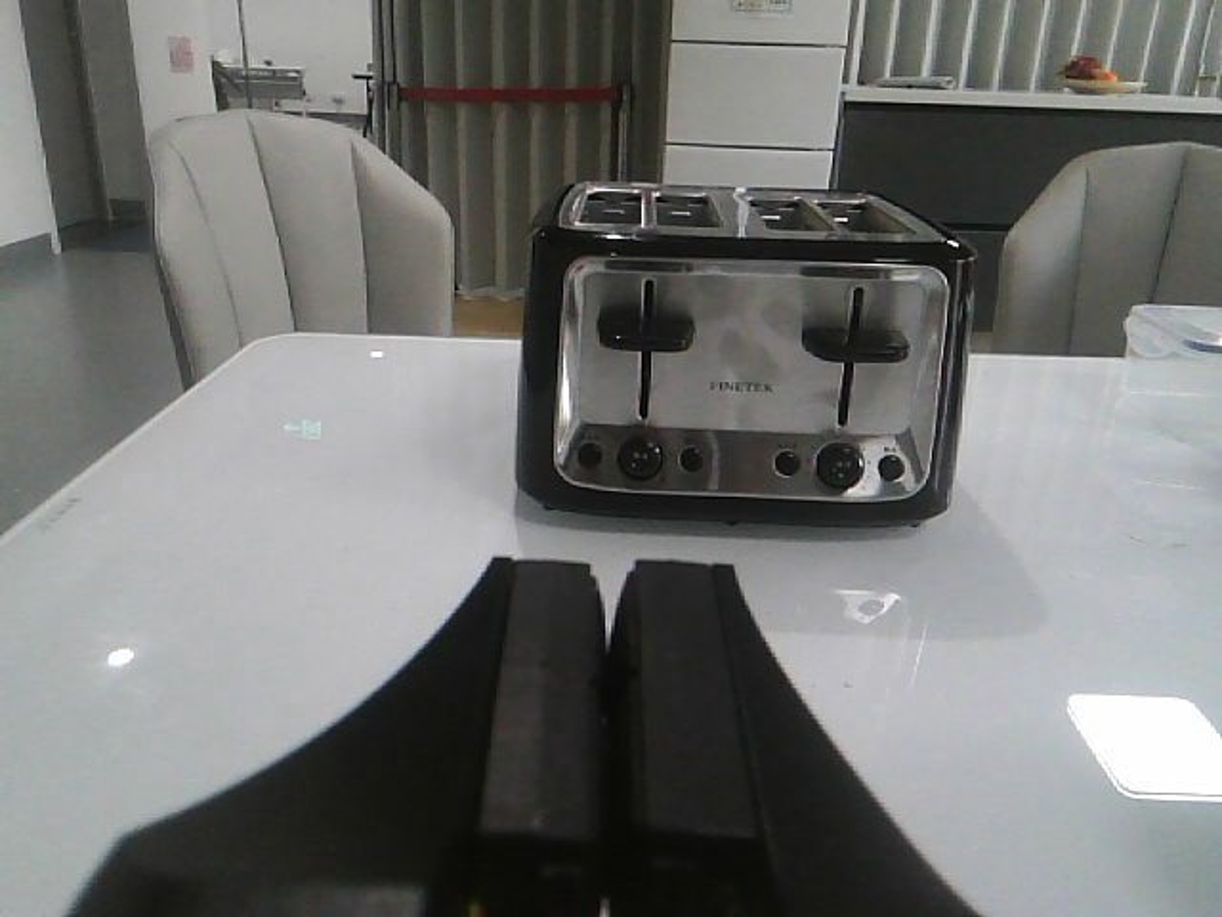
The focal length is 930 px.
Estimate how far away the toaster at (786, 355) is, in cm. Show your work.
Physical size: about 25.1 cm
Edges: (523, 342), (965, 365)
Size in pixels = sqrt((965 - 523)^2 + (365 - 342)^2) = 443 px
Distance from the camera = focal length * physical size / size in pixels = 930 * 25.1 / 443 = 52.7 cm
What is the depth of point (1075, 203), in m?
1.719
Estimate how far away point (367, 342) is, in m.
0.909
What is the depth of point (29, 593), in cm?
48.1
